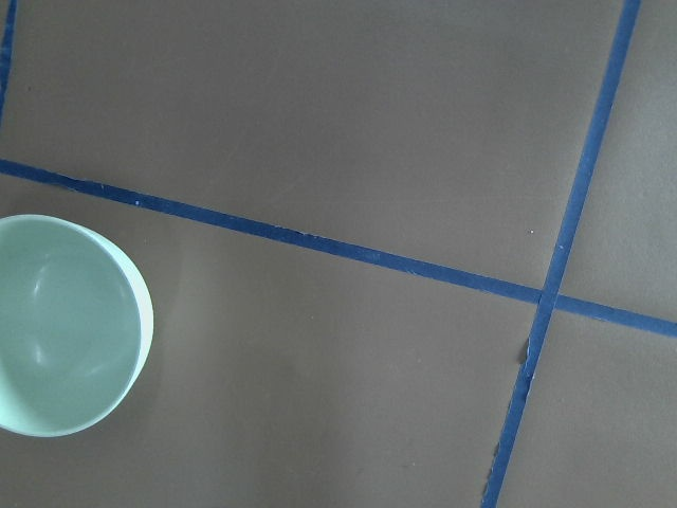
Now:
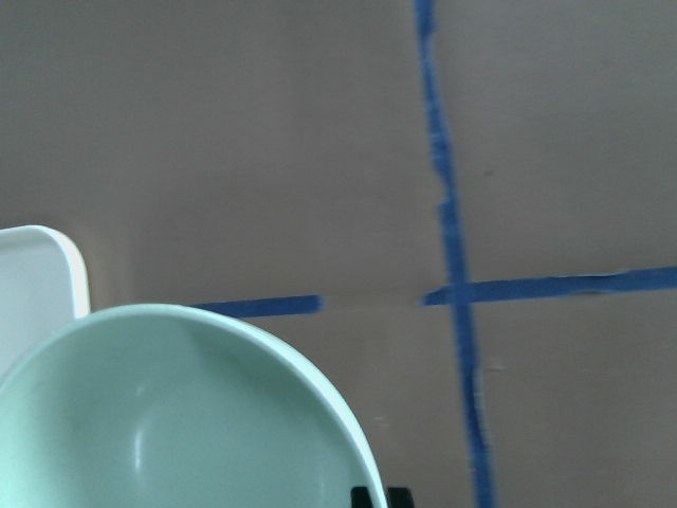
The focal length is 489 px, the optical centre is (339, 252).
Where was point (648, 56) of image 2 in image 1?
[141, 50]
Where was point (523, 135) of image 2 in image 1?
[56, 71]
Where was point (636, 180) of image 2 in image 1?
[109, 126]
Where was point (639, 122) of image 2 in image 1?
[122, 90]
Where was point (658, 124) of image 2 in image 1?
[132, 96]
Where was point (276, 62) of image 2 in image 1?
out of view
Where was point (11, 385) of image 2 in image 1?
out of view
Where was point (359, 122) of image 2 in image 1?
out of view
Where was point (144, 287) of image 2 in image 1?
out of view
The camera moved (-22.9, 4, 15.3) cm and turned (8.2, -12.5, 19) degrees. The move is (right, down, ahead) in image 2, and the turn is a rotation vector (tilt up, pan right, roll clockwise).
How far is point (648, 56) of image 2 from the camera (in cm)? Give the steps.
Match in image 1: (141, 50)
Lens distortion: small
Corrected for the turn = (141, 50) rotated by (-8.2, 12.5, -19) degrees = (223, 188)
Parallax in x = 223 - 648 = -425 px
Pixels from centre = 223 - 339 = -116 px
Depth = (focal length * move right - pixels from centre * move ahead) / parallax = (489 * (-22.9) - (-116) * 15.3) / (-425) = (-11198.1 - (-1774.8)) / (-425) = -9423.3 / (-425) = 22.2 cm
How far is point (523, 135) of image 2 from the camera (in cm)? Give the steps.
Match in image 1: (56, 71)
Lens distortion: small
Corrected for the turn = (56, 71) rotated by (-8.2, 12.5, -19) degrees = (162, 231)
Parallax in x = 162 - 523 = -361 px
Pixels from centre = 162 - 339 = -177 px
Depth = (focal length * move right - pixels from centre * move ahead) / parallax = (489 * (-22.9) - (-177) * 15.3) / (-361) = (-11198.1 - (-2708.1)) / (-361) = -8490 / (-361) = 23.5 cm
